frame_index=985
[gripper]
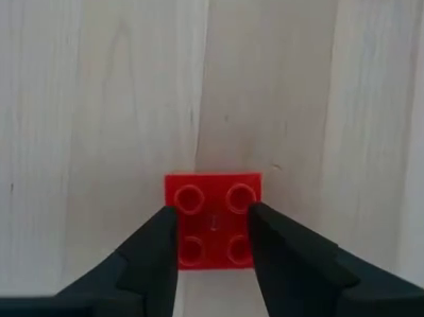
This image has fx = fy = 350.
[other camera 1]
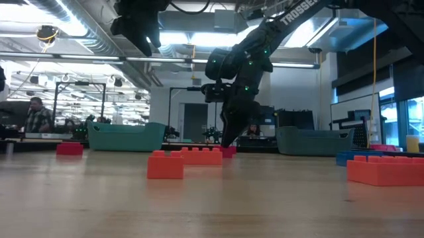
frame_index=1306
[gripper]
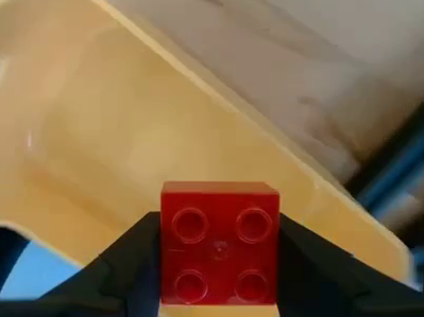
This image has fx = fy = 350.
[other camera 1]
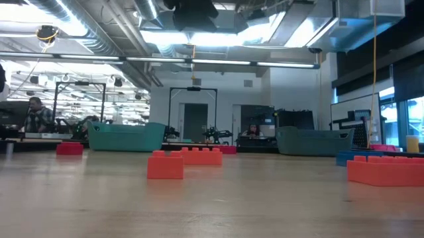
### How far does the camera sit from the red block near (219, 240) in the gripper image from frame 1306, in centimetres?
Around 9.2 cm.

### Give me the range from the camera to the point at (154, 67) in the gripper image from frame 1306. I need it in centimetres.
The depth is 19.0 cm.

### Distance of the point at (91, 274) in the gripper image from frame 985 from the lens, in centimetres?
Maybe 6.2 cm.

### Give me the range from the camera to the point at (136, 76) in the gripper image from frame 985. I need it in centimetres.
Roughly 12.3 cm.

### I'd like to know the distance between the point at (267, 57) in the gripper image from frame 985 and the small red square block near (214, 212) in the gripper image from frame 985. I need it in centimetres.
Estimated: 5.9 cm.

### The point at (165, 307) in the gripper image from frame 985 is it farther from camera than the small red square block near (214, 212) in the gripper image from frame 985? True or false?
False

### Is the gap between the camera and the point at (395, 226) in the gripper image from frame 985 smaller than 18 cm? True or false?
True

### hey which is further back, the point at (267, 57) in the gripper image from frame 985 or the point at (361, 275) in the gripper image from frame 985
Farther: the point at (267, 57) in the gripper image from frame 985

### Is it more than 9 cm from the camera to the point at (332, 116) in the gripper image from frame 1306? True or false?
True

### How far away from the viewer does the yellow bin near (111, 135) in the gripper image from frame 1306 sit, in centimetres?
Depth: 21.0 cm.

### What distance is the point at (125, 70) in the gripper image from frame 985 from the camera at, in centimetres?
Depth: 12.3 cm.

